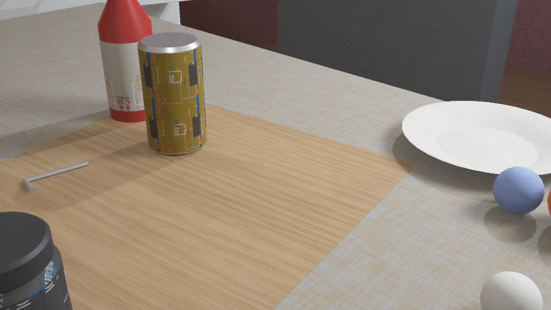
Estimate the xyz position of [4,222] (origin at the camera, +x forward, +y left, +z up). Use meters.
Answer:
(0.305, 0.147, -0.037)

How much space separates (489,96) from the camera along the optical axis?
1691 millimetres

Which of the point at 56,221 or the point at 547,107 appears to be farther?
the point at 547,107

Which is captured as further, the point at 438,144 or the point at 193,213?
the point at 438,144

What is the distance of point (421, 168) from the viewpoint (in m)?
0.597

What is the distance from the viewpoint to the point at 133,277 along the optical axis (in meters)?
0.439

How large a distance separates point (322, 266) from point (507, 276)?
0.455 ft

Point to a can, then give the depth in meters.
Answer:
[173,92], 0.580 meters

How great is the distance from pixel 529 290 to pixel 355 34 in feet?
5.156

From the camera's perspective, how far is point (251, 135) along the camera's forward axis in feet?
2.187

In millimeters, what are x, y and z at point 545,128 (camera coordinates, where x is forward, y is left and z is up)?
(651, -312, 31)

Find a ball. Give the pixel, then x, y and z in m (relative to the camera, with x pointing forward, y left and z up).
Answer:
(518,190), at (0.495, -0.214, -0.031)

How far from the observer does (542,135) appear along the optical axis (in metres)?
0.644

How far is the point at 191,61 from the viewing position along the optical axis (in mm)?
576

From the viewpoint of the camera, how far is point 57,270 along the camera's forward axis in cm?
30.0

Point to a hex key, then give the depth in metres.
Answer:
[51,173], 0.576 metres

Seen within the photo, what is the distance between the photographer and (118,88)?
67.7 cm

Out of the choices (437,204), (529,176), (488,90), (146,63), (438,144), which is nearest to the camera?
(529,176)

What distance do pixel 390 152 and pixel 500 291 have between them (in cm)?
27.2

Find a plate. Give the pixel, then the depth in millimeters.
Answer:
[481,136], 657 millimeters

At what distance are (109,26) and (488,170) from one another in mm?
442
